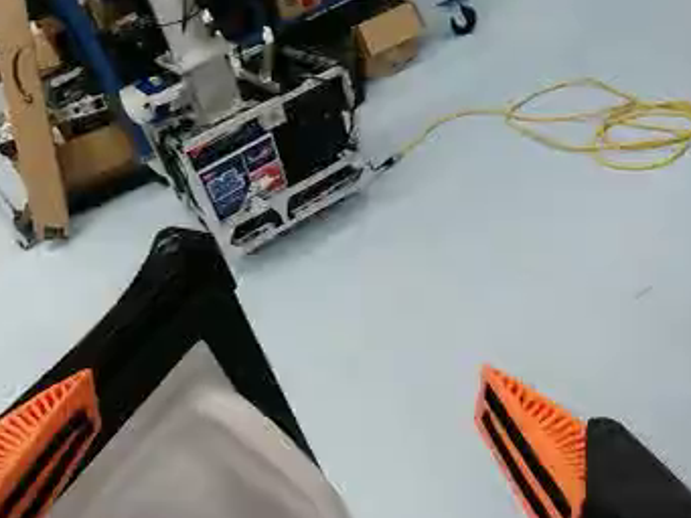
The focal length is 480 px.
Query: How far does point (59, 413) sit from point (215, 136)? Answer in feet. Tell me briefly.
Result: Just about 4.1ft.
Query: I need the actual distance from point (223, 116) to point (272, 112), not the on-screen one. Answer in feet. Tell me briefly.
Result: Best guess: 0.7ft.
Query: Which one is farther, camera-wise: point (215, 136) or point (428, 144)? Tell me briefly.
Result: Point (428, 144) sits farther back.
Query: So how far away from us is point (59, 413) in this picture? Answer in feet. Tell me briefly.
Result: Roughly 0.5ft from the viewpoint.
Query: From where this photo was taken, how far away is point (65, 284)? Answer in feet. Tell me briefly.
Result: 5.5ft, roughly.
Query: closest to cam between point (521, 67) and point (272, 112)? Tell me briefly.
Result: That would be point (272, 112).
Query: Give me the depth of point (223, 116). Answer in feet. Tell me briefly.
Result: Point (223, 116) sits about 4.8ft away.
